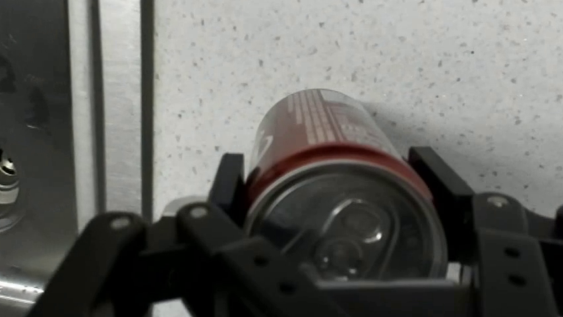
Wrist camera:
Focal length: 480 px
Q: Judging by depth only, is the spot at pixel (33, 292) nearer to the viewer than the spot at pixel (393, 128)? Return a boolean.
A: false
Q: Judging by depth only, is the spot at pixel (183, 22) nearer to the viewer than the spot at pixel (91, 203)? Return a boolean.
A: true
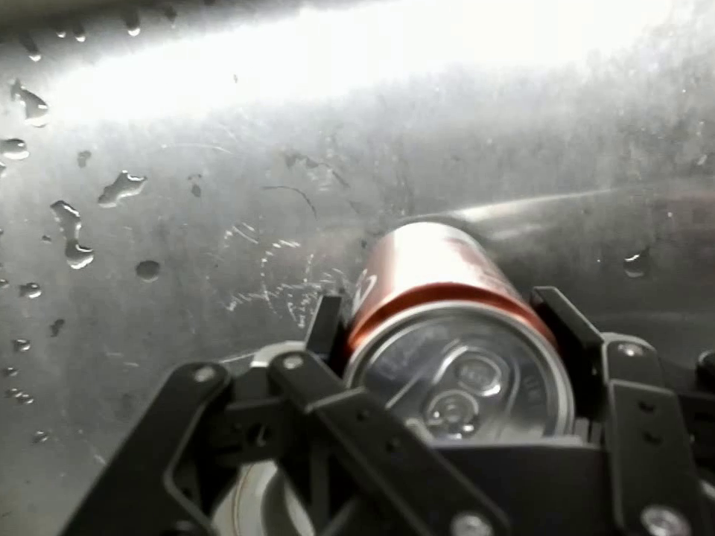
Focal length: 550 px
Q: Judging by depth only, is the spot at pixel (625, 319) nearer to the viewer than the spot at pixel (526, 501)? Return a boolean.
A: false
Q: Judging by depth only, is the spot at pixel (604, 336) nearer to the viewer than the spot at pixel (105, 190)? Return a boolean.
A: true
